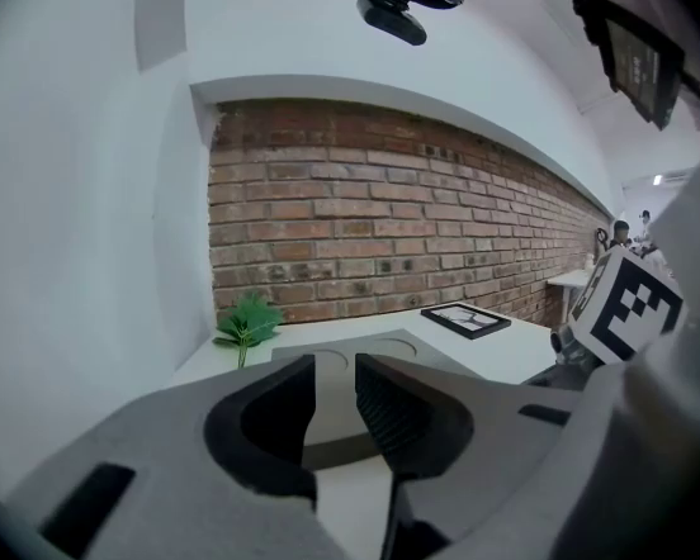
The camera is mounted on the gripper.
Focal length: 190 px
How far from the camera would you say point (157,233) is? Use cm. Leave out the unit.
25.4
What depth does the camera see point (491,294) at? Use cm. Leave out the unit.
73.5
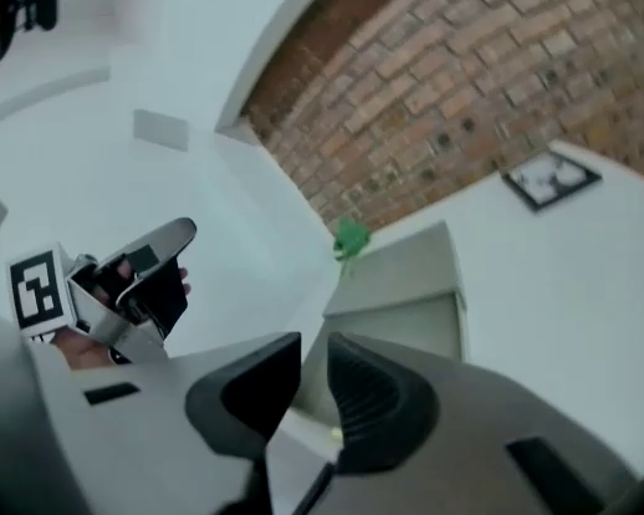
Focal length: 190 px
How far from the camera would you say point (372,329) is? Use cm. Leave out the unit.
30.3
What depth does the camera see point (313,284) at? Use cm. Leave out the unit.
65.3
